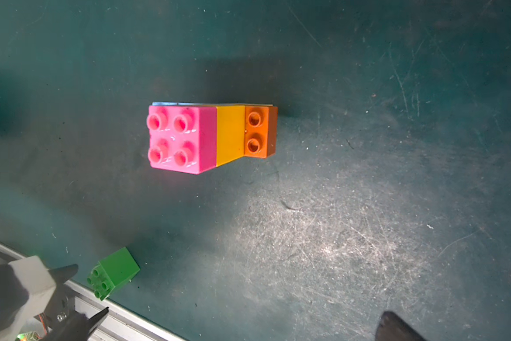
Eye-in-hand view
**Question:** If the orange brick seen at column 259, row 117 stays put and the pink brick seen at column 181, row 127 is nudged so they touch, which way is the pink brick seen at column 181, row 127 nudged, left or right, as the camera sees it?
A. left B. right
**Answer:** B

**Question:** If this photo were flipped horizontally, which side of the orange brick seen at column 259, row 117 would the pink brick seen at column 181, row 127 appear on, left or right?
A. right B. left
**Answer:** A

